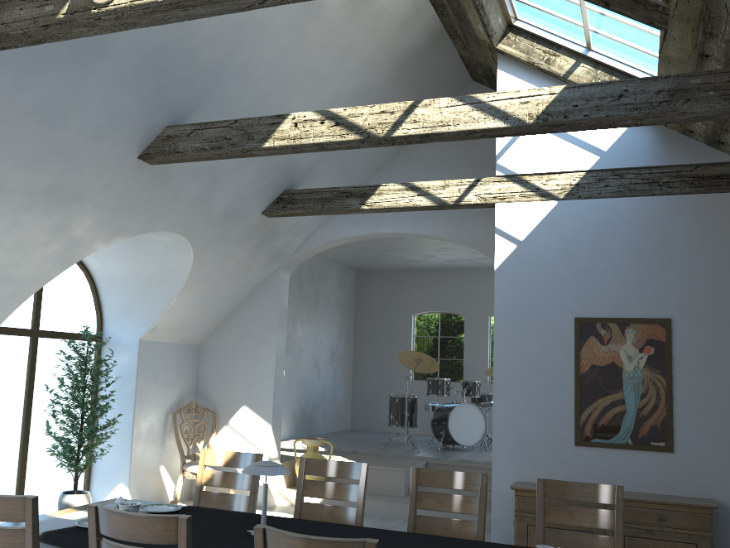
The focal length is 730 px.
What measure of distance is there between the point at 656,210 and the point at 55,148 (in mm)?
4621

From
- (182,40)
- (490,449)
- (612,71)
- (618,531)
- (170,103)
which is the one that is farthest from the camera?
(490,449)

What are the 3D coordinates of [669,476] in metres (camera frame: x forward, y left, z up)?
(5.75, -2.36, -1.57)

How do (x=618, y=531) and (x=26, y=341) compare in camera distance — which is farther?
(x=26, y=341)

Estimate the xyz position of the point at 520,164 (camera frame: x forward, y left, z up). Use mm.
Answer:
(6492, -1363, 964)

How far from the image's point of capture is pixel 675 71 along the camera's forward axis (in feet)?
16.4

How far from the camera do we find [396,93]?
7254 millimetres

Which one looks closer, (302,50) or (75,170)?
(75,170)

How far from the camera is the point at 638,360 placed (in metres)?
5.94

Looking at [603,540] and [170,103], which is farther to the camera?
[170,103]

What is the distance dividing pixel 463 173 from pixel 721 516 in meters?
4.11

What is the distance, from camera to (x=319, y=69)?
614 cm

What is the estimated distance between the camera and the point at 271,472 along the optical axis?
3.55m

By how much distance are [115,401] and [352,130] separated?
14.6 feet

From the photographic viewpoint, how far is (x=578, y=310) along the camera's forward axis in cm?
615

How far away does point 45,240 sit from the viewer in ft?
18.2

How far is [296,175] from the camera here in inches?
285

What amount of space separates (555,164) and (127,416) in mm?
4984

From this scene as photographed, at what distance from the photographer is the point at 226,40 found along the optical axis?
5.17 meters

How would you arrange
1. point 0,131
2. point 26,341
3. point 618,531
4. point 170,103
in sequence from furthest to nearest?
point 26,341 → point 170,103 → point 0,131 → point 618,531

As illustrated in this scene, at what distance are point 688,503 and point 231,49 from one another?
15.3 ft

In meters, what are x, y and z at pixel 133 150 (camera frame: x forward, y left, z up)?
(5.41, 1.72, 0.92)

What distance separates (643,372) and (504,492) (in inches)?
59.0
